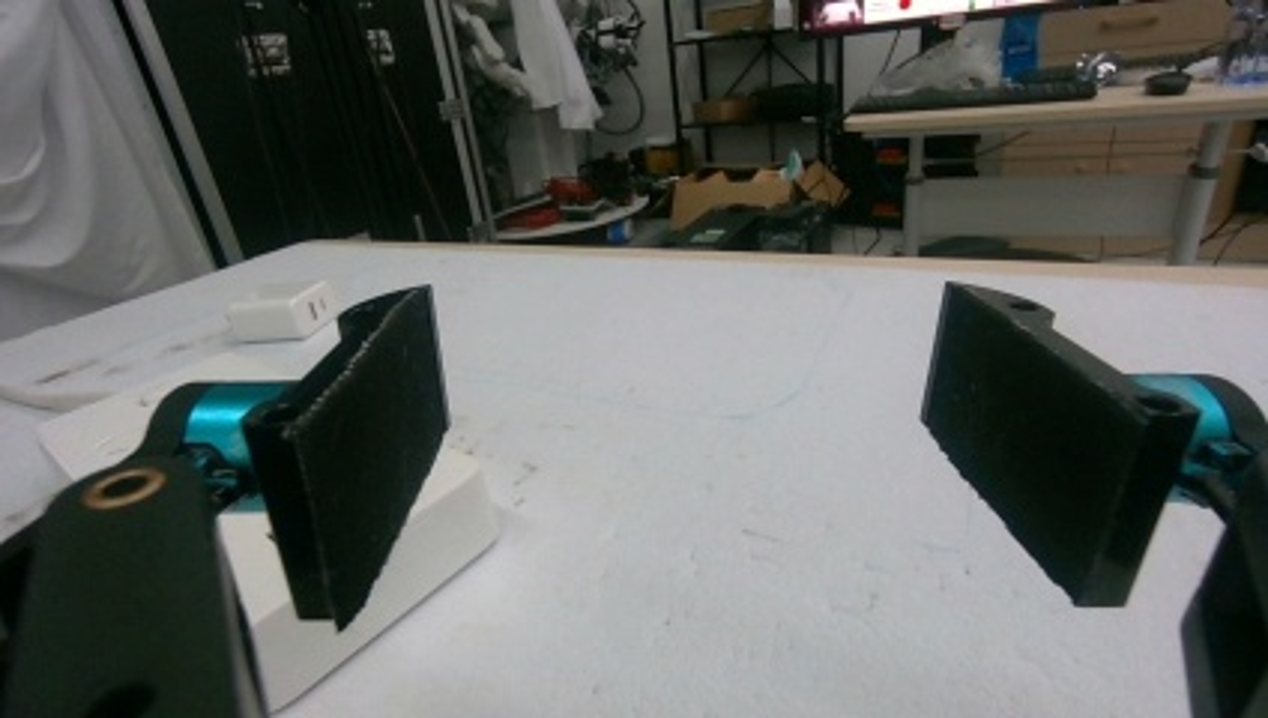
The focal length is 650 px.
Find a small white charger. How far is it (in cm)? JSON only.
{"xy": [282, 312], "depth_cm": 42.0}
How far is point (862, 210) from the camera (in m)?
2.722
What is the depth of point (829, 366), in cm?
30.9
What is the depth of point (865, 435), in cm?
25.4
